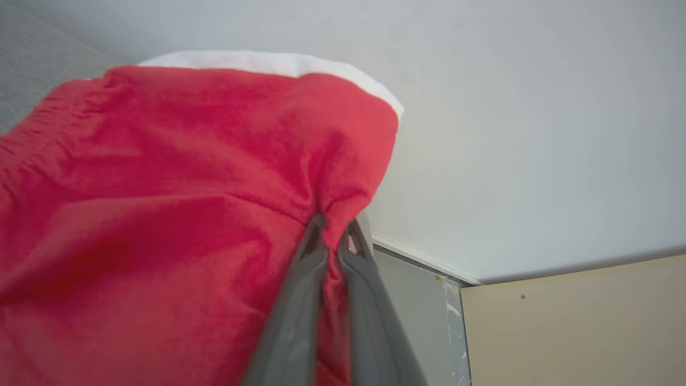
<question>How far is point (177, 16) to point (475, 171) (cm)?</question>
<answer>44.5 cm</answer>
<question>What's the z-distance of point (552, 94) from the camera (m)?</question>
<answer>0.308 m</answer>
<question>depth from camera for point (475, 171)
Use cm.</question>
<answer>42.6 cm</answer>
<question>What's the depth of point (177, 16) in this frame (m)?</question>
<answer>0.273 m</answer>
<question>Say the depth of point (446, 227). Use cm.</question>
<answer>57.2 cm</answer>
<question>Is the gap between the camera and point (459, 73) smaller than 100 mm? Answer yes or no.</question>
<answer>no</answer>
